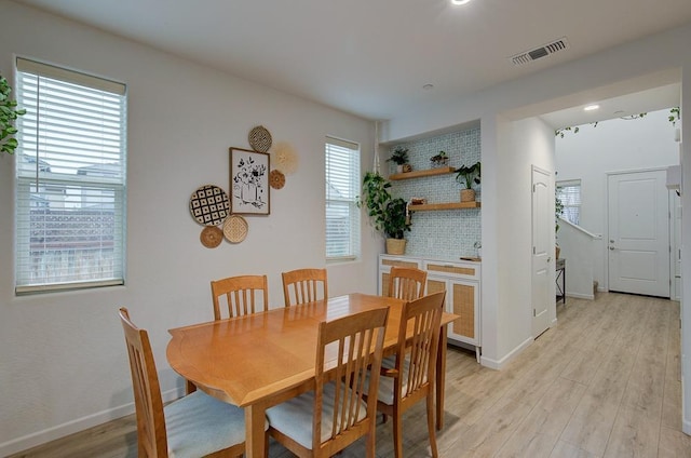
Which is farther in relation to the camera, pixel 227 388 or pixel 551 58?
pixel 551 58

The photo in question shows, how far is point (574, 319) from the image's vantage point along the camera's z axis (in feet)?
15.5

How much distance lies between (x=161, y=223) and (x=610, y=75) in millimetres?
3660

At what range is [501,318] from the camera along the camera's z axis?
10.7 feet

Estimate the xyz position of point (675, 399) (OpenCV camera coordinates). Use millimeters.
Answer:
(2598, 1339, 2582)

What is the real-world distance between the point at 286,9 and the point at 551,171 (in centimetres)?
393

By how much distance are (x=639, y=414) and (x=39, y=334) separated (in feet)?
13.7

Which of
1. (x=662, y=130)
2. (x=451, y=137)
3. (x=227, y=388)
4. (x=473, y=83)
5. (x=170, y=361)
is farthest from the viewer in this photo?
(x=662, y=130)

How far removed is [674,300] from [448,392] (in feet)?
18.1

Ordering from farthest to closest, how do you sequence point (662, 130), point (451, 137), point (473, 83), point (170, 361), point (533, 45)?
point (662, 130) → point (451, 137) → point (473, 83) → point (533, 45) → point (170, 361)

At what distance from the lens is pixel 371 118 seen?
4.20m

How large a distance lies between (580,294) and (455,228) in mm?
3863

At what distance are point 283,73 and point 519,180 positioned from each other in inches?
107

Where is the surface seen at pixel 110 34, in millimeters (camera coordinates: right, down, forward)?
(-1673, -1388, 2336)

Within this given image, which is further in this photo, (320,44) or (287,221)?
(287,221)

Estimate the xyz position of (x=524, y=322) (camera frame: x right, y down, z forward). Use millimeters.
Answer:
(2005, 1048, 3680)

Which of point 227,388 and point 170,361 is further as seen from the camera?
point 170,361

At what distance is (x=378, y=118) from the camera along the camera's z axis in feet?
13.8

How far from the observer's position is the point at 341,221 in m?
4.07

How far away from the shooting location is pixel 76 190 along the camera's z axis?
2.27 m

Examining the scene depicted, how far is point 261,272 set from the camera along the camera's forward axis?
3180mm

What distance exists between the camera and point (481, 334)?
10.9ft

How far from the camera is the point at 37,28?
2.09 m
